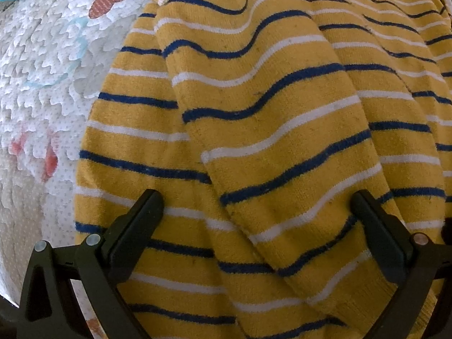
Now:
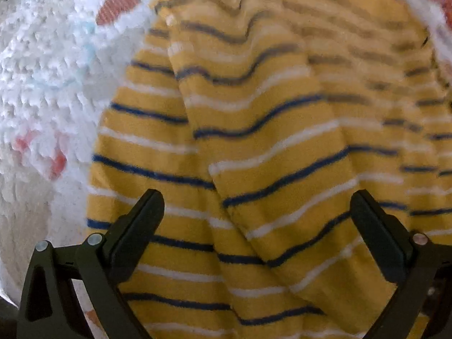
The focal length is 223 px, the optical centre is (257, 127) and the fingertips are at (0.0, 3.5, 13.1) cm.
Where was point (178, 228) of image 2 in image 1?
[174, 231]
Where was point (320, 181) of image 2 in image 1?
[337, 169]
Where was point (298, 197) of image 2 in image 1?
[311, 190]
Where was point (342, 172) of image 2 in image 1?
[364, 157]
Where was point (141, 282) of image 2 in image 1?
[139, 292]
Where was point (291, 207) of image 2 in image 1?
[304, 203]
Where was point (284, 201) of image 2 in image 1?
[294, 195]
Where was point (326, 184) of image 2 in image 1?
[344, 172]
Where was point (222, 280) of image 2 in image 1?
[224, 292]
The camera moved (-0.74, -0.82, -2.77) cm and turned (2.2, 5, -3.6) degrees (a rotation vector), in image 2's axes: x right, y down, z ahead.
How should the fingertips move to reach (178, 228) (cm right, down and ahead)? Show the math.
Match in image 1: (174, 231)
Lens distortion: large, but it has little effect on this depth
Corrected for the turn = (174, 231) rotated by (-2.2, -5, 3.6) degrees = (142, 240)
Parallax in x = 142 - 178 = -36 px
Pixels from centre = 142 - 257 = -115 px
Depth = (focal length × move right - pixels from centre × move ahead) / parallax = (223 × (-0.74) - (-115) × (-2.77)) / (-36) = (-165.02 - 318.55) / (-36) = -483.57 / (-36) = 13.4 cm
Right of the camera ≈ -5.4 cm
Down from the camera ≈ 6.9 cm
From the fingertips = (right, down, depth) - fingertips = (-5.4, 6.9, 13.4) - (0.0, 3.5, 13.1) = (-5.4, 3.4, 0.3) cm
Would closing now pinch that exact spot? no
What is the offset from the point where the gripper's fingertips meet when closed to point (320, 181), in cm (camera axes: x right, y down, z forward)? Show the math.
Match in image 1: (337, 169)
Lens distortion: small
Corrected for the turn = (337, 169) rotated by (-2.2, -5, 3.6) degrees = (313, 181)
Parallax in x = 313 - 320 = -7 px, too small to triangulate
Estimated depth ≈ 12.7 cm
Right of the camera ≈ 3.8 cm
Down from the camera ≈ 3.3 cm
From the fingertips = (right, down, depth) - fingertips = (3.8, 3.3, 12.7) - (0.0, 3.5, 13.1) = (3.8, -0.2, -0.4) cm
Would closing now pinch that exact spot? maybe
